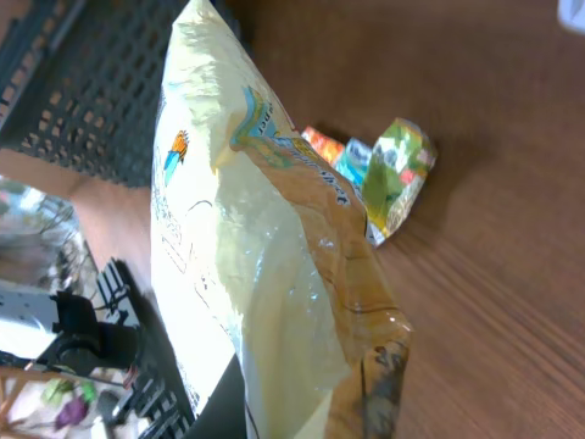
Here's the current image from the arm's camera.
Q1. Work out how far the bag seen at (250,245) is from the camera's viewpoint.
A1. Roughly 7.9 cm from the viewpoint.

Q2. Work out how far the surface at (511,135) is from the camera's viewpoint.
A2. Roughly 40.6 cm from the viewpoint.

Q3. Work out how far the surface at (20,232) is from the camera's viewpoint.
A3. Roughly 267.3 cm from the viewpoint.

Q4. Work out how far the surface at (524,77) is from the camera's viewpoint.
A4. Roughly 42.0 cm from the viewpoint.

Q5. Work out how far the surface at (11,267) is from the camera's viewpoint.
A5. Roughly 273.1 cm from the viewpoint.

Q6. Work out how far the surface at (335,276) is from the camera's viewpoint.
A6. Roughly 7.7 cm from the viewpoint.

